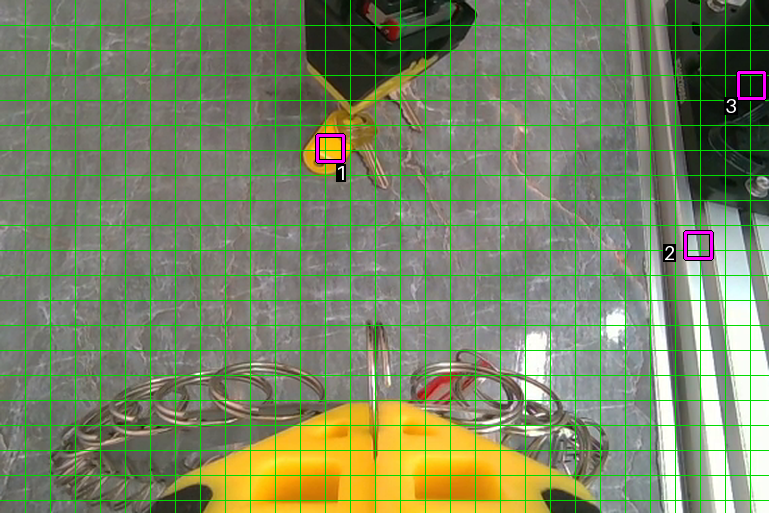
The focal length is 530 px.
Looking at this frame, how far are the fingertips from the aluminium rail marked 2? Roughly 28.5 cm.
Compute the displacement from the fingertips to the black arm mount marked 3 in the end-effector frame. 23.3 cm right, 1.3 cm up and 26.7 cm forward to reach the black arm mount marked 3.
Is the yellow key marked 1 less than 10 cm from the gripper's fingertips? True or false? False.
